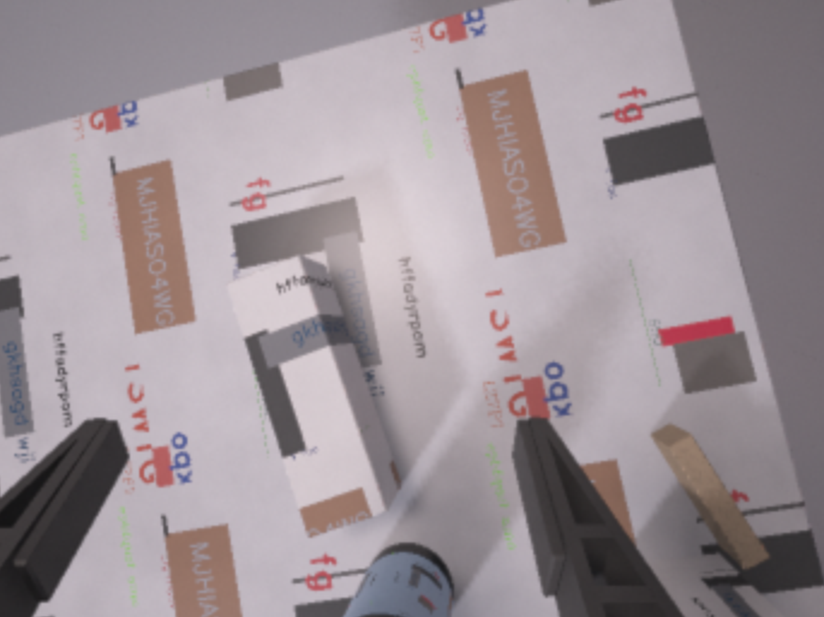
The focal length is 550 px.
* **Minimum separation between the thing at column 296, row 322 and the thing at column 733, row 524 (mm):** 142
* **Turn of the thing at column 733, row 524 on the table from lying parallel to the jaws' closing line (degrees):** 59
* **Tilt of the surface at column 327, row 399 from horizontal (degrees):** 0
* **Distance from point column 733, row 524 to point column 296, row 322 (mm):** 236
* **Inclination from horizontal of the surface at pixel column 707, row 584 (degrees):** 90
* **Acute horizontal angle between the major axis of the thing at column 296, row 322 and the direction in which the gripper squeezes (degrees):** 70
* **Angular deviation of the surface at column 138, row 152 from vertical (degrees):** 90
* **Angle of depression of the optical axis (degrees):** 82
